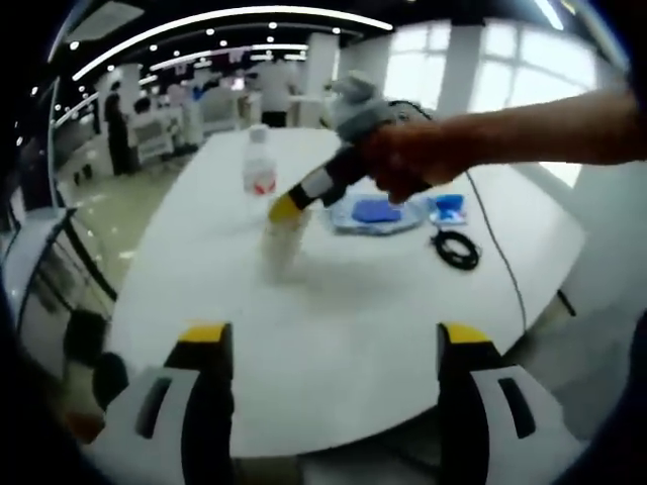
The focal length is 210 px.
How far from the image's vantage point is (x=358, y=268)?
1.057ft

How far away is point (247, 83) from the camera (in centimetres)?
226.4

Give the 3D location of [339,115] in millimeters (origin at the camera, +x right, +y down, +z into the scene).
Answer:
(7, -120, 189)

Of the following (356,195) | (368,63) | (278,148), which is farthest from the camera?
(368,63)

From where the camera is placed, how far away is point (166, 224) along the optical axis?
0.344 metres

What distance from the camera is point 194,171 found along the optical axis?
0.534 meters

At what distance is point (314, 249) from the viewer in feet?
1.128

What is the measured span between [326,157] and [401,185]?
0.523m

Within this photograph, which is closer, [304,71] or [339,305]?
[339,305]

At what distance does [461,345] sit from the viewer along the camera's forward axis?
7.8 centimetres

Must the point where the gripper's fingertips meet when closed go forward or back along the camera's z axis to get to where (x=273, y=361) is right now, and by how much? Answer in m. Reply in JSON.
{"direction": "forward", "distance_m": 0.076}

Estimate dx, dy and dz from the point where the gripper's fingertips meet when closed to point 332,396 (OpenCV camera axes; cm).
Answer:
(0.3, 11.4, 5.3)

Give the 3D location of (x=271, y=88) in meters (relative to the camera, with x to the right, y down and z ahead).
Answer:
(-0.744, -1.834, 2.116)

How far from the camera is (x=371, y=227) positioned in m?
0.388

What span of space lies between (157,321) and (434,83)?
153.61 inches

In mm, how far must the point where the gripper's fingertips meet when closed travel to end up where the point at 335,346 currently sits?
125

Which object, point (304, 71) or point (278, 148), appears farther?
point (304, 71)

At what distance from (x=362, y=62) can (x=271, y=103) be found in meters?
3.624

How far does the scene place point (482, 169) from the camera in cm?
97.2

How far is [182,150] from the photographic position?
216.3 cm

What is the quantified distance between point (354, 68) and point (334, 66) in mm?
560

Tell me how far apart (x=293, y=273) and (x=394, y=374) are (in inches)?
7.55

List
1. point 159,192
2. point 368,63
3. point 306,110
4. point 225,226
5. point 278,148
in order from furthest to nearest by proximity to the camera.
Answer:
point 368,63 → point 306,110 → point 159,192 → point 278,148 → point 225,226

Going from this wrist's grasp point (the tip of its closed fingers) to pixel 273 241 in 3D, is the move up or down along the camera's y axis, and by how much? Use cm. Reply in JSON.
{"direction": "up", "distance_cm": 4.4}

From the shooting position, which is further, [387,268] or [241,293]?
[387,268]

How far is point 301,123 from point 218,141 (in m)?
2.344

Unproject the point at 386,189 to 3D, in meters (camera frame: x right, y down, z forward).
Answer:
(0.060, -0.052, 0.224)
